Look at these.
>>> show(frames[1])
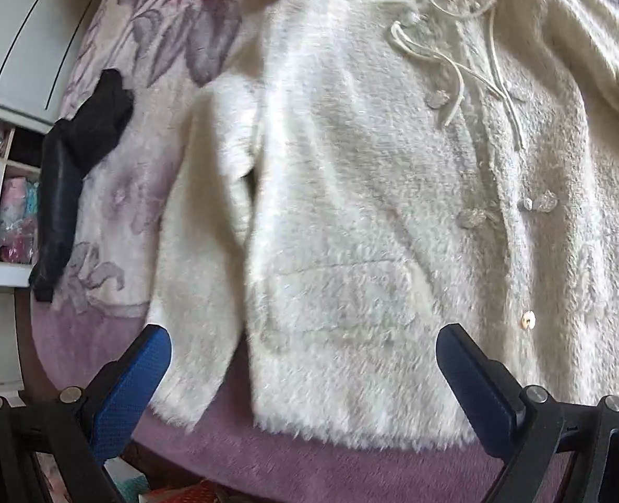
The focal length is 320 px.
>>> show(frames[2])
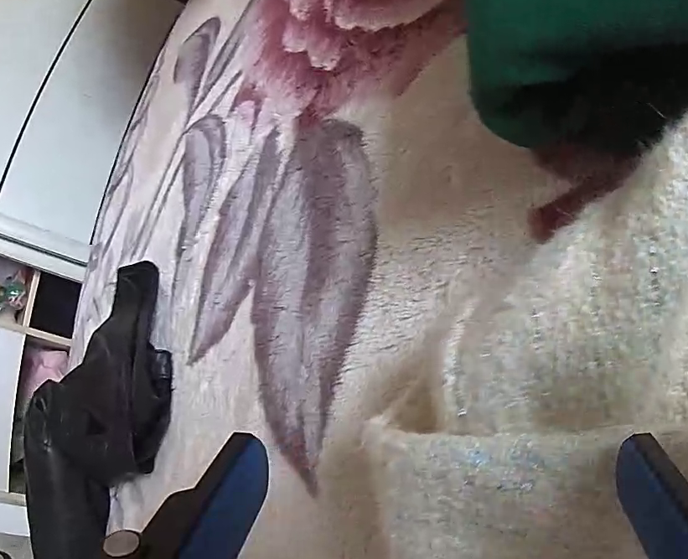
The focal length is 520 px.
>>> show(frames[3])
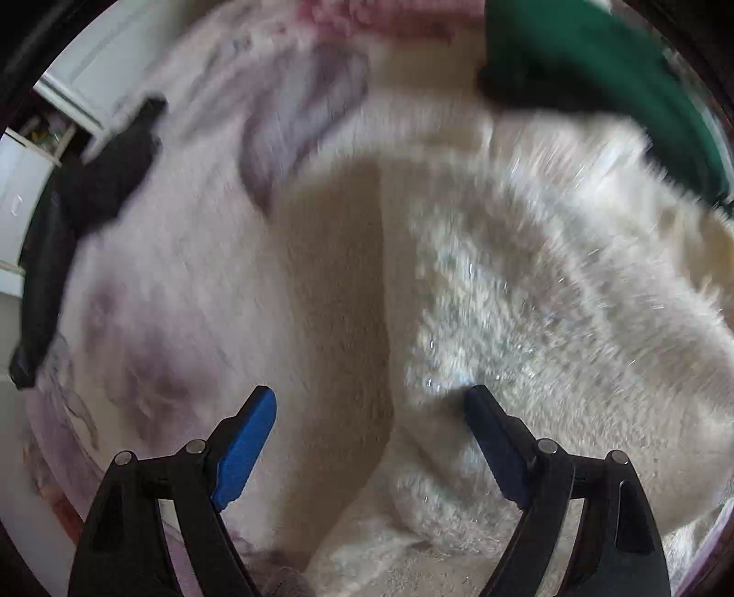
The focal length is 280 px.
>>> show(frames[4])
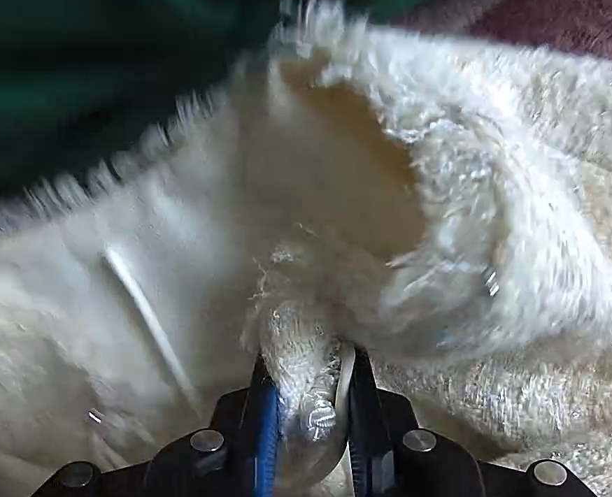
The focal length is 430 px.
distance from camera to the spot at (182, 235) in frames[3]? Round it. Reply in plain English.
Depth: 19cm.
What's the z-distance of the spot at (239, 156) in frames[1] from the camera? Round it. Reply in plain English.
32cm or so.
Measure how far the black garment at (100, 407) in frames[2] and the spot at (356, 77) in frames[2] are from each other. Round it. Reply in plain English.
It's about 36cm.
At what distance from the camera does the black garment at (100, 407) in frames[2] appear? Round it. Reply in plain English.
Looks like 43cm.
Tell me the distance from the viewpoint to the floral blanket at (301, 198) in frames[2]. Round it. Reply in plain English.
Looks like 37cm.
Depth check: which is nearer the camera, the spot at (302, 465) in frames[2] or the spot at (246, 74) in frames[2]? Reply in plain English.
That's the spot at (302, 465) in frames[2].
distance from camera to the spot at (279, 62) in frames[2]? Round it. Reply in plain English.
About 49cm.
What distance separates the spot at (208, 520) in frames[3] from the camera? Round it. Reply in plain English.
4cm.
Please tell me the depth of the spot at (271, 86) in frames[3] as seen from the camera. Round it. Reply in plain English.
Looks like 21cm.
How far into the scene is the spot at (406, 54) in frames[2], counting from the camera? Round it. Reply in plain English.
34cm.
